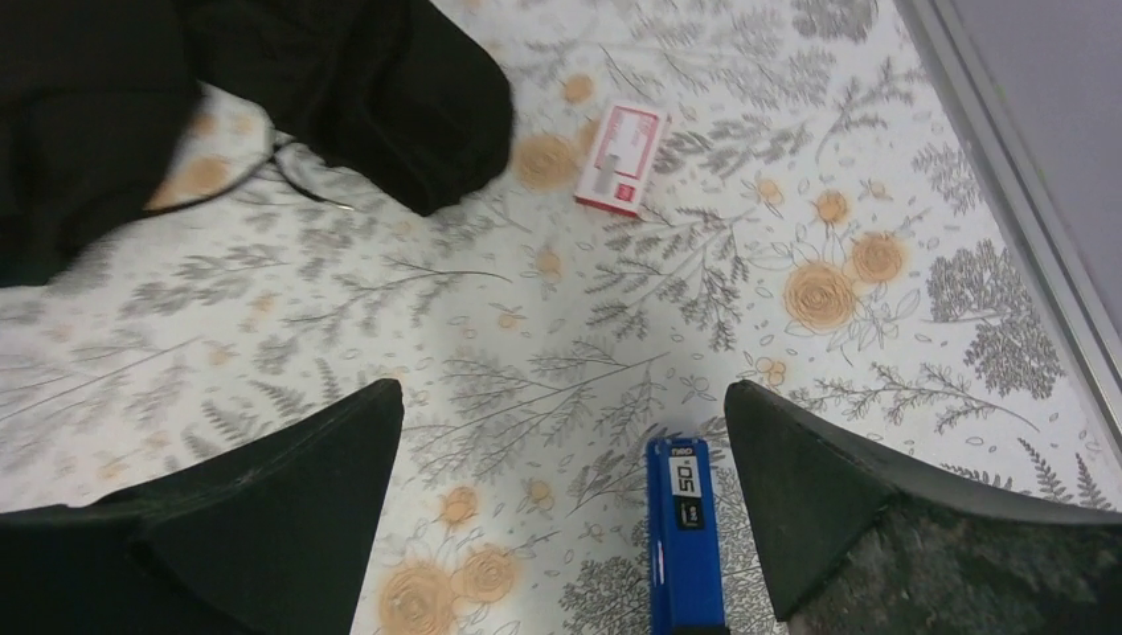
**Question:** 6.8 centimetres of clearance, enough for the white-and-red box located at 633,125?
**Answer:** Yes.

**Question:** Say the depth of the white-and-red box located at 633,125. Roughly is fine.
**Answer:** 34 centimetres.

